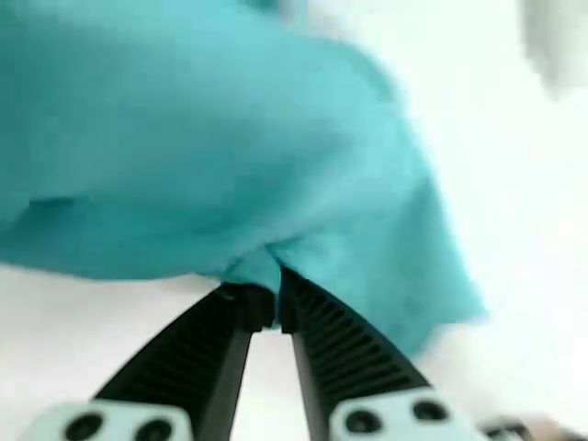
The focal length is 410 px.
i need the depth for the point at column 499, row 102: approximately 12.2 centimeters
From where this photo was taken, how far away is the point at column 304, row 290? approximately 11.7 centimeters
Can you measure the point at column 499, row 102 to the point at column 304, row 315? approximately 8.3 centimeters
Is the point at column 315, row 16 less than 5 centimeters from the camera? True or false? false
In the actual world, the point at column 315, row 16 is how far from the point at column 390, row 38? approximately 2.0 centimeters
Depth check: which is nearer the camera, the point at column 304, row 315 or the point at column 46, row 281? the point at column 304, row 315
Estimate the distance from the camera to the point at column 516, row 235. approximately 14.8 centimeters
